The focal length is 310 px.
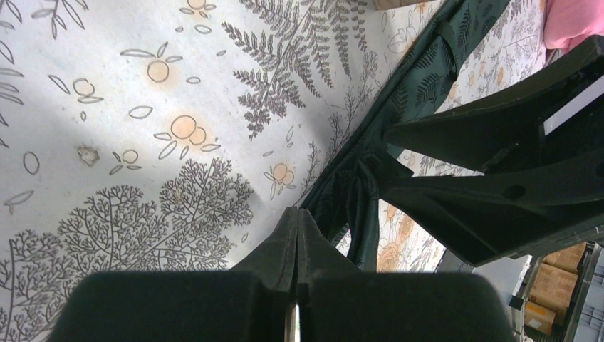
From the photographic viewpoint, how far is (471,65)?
323 millimetres

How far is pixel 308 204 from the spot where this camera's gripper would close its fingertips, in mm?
42

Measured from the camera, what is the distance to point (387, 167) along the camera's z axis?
0.20 m

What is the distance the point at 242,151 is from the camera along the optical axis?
0.15 m

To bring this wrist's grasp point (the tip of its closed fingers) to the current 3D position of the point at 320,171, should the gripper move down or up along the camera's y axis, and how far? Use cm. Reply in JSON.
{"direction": "up", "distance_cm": 2.1}

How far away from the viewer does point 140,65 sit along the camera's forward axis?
11.6 cm

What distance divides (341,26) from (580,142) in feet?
0.45

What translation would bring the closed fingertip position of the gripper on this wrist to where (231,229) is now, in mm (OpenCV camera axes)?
(-35, 10, 10)

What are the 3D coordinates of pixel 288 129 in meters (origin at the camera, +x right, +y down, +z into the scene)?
(-0.008, -0.025, 0.172)

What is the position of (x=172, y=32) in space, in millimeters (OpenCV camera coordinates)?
(-52, -57, 122)

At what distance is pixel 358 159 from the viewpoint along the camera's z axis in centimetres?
20.5

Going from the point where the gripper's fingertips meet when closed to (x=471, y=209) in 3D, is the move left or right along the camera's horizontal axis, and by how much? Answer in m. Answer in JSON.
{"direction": "right", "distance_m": 0.097}

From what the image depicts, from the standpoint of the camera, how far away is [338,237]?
0.704 ft

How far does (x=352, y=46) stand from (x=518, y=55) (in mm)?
358

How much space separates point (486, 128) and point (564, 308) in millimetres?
3835

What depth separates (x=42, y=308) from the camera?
0.11m

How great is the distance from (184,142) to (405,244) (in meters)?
0.24

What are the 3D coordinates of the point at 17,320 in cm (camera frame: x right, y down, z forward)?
(-10.0, 5.1, 10.7)

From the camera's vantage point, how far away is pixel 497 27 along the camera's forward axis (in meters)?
0.35

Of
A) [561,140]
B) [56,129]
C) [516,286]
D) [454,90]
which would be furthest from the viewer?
[516,286]

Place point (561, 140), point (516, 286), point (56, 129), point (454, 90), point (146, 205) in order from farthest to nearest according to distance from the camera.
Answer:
point (516, 286)
point (454, 90)
point (561, 140)
point (146, 205)
point (56, 129)

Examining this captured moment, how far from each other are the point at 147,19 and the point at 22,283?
104mm

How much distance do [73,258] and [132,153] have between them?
0.147 ft

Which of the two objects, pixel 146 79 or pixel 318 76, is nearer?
pixel 146 79

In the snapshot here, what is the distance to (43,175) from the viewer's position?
0.339 ft

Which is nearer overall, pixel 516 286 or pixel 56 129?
pixel 56 129

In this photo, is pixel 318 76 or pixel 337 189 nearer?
pixel 318 76
